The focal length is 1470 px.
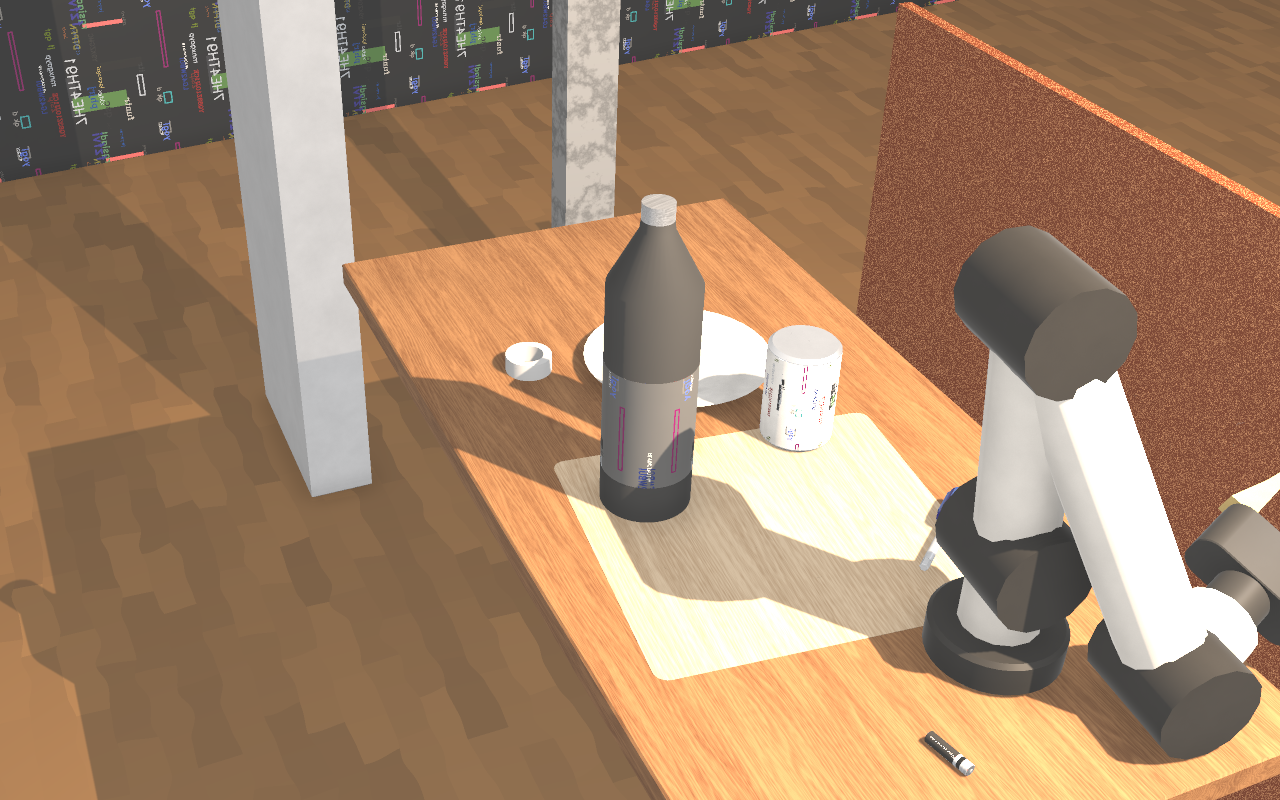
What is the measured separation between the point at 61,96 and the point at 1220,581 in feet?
10.364

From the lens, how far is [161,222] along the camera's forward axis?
11.352 feet

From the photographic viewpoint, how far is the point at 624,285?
1.261m

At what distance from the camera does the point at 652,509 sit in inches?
54.10

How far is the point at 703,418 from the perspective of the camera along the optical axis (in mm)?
1532

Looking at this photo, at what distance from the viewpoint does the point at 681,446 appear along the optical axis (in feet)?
4.424

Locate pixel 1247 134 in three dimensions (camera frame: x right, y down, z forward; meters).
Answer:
(1.718, -0.751, 4.157)

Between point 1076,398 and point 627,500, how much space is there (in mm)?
466

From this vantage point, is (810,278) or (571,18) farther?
(571,18)

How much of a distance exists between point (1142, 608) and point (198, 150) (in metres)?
3.196

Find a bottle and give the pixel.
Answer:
(650, 370)

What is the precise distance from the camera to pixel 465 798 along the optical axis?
2.047 m

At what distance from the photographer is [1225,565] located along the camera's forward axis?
1.224 m

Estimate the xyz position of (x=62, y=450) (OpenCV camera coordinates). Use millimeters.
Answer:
(-1058, 92, 2692)

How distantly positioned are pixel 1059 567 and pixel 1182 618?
9.7 centimetres

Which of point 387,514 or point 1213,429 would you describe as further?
point 387,514

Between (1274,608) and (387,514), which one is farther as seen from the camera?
(387,514)

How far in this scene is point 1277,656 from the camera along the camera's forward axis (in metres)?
1.563
